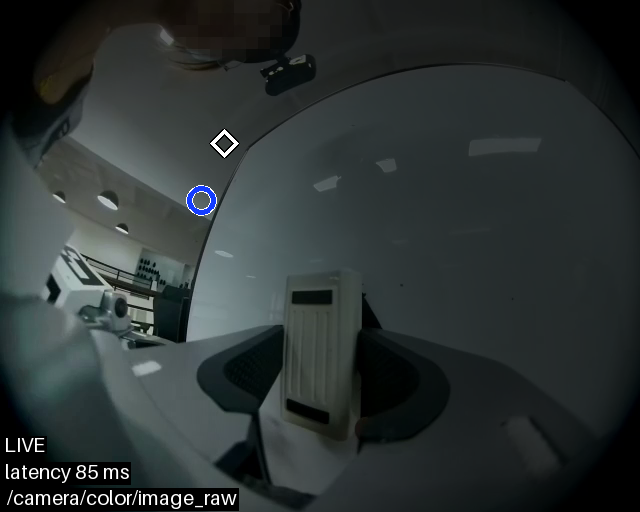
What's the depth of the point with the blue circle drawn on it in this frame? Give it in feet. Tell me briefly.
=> Looks like 6.3 ft.
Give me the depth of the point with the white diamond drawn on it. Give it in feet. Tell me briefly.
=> Estimated at 6.8 ft.
